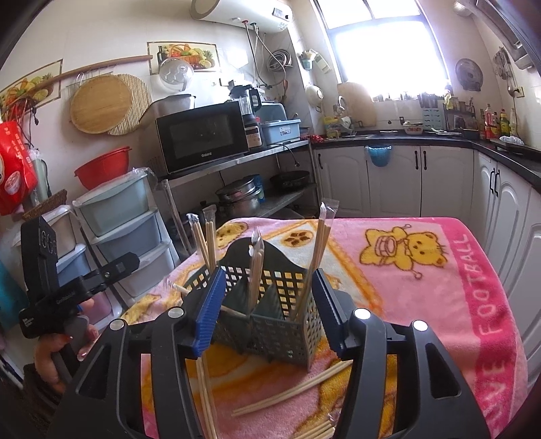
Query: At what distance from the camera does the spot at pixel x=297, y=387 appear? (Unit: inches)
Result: 7.8 inches
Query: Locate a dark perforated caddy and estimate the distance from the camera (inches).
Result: x=280, y=324, 7.7 inches
